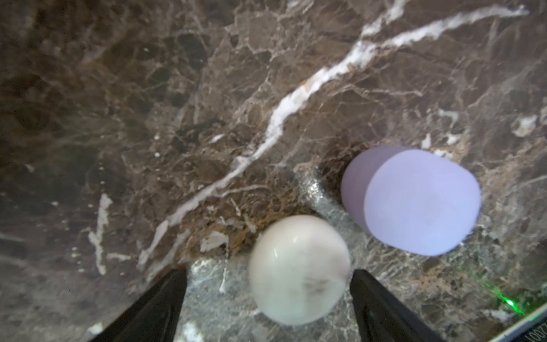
Question: How wide is the lilac case located at (411, 201) where the fingers would close on it?
A) 62 millimeters B) 40 millimeters C) 151 millimeters D) 97 millimeters
Answer: B

Question: Could you estimate how far the lilac case located at (411, 201) is from the camera?
A) 144 millimeters B) 80 millimeters
Answer: B

Question: Depth reading at the white case located at (297, 269)?
A) 291 millimeters B) 83 millimeters C) 544 millimeters D) 156 millimeters
Answer: B

